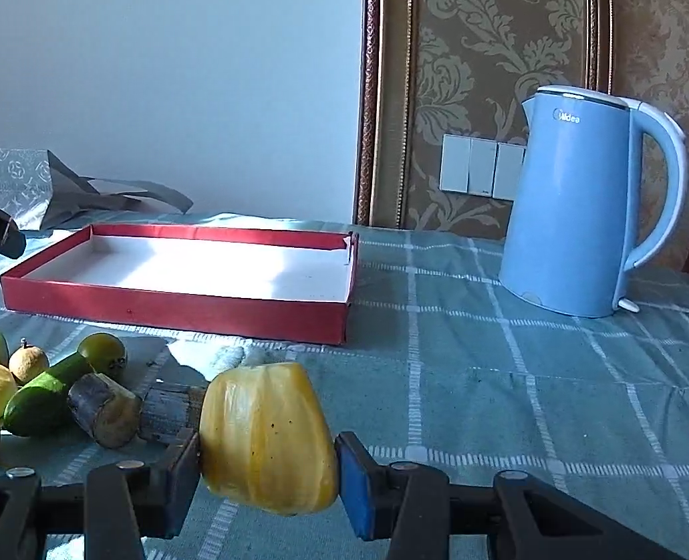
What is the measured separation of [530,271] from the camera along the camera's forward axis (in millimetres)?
510

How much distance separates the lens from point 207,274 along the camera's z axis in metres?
0.49

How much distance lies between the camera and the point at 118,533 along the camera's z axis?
6.2cm

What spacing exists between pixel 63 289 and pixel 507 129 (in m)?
0.67

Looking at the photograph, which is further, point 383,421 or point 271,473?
point 383,421

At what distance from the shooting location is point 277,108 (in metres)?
0.83

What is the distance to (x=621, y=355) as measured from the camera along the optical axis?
413 mm

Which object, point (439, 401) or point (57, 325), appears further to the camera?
point (57, 325)

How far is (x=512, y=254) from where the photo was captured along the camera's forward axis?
1.776 feet

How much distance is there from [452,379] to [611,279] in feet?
0.84

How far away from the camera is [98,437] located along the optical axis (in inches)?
9.24

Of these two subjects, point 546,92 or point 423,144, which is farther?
point 423,144

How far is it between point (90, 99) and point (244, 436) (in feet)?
3.10

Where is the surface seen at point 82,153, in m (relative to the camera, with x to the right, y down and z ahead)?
(-0.510, -0.264, 0.877)

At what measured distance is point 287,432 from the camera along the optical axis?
0.399 ft

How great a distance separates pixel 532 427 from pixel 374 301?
0.689ft

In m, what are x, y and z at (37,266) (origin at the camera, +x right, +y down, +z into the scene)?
(-0.304, -0.018, 0.433)

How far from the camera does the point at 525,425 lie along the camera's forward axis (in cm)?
30.3

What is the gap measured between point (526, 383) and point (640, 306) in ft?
0.97

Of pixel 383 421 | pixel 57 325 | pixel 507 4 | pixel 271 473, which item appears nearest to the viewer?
pixel 271 473

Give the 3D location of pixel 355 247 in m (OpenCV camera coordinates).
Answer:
(0.012, -0.032, 0.503)

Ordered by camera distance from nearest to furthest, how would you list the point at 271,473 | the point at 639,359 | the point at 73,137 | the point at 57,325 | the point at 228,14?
the point at 271,473 → the point at 57,325 → the point at 639,359 → the point at 228,14 → the point at 73,137

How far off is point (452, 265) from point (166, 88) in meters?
0.61
